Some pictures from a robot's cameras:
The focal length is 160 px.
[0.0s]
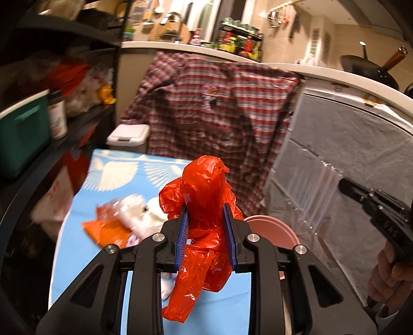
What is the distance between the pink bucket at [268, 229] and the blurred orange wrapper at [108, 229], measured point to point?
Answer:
52.5 centimeters.
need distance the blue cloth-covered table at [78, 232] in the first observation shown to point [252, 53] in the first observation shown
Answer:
156.2 centimeters.
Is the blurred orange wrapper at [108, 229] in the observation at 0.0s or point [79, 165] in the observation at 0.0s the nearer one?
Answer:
The blurred orange wrapper at [108, 229] in the observation at 0.0s.
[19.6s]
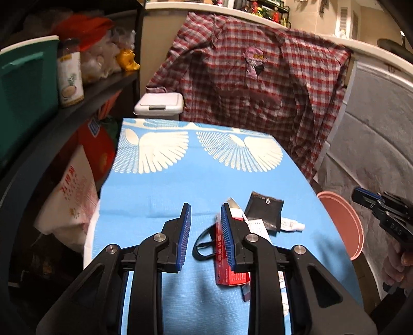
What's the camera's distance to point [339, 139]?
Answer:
44.7 centimeters.
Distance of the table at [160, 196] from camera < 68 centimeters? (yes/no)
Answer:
Yes.
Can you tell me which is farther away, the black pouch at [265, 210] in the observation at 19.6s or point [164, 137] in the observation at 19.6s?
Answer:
Point [164, 137] in the observation at 19.6s.
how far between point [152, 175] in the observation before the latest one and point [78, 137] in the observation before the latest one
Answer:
32.0 centimeters.
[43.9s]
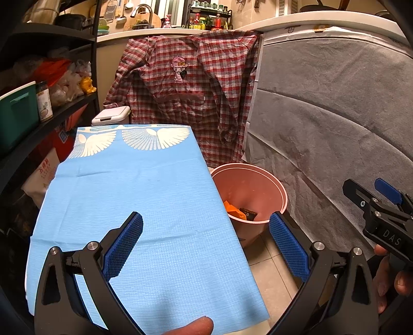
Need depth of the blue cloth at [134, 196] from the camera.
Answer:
31.9 centimeters.
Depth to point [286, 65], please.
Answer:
38.3 centimeters.
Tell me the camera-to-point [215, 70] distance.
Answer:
61.6 centimeters.
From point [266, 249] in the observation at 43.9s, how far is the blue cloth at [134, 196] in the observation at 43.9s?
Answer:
54.3 centimeters.
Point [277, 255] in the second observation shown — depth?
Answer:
6.9 centimeters.
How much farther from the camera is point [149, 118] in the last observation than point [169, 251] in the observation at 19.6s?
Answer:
85.4 centimeters.
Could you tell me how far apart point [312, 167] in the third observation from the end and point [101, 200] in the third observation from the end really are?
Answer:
66.5 centimeters.
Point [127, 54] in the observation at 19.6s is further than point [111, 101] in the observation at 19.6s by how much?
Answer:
7.6 centimeters.
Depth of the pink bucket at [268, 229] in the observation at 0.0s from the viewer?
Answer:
53.5 centimeters.
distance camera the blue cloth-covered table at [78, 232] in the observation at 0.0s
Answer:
26.8 centimeters.
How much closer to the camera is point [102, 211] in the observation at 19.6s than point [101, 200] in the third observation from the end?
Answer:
15.4 centimeters.
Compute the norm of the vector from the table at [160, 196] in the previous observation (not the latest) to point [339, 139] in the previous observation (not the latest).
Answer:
64.0 centimeters.
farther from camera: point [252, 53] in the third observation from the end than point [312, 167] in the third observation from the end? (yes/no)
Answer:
Yes.
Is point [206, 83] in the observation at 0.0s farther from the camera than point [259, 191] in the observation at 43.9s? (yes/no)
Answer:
Yes.
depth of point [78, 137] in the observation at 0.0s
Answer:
42.3 centimeters.
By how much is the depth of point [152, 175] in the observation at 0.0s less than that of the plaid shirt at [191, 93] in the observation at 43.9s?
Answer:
23.6 centimeters.
